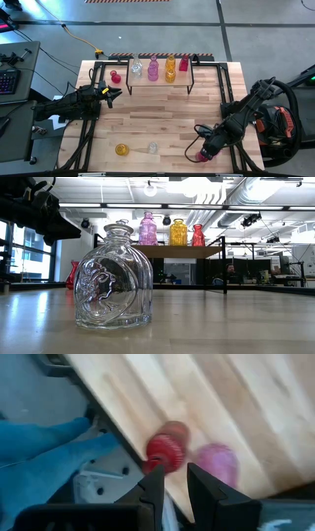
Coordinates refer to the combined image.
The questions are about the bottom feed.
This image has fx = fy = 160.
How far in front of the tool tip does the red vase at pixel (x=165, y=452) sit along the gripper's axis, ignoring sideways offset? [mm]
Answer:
About 84 mm.
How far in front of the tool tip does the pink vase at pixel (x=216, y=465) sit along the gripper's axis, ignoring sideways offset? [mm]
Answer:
About 154 mm.
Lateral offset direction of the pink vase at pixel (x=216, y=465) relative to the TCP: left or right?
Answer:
Right.
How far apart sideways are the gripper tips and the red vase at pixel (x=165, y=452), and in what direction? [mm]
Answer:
6 mm to the left.
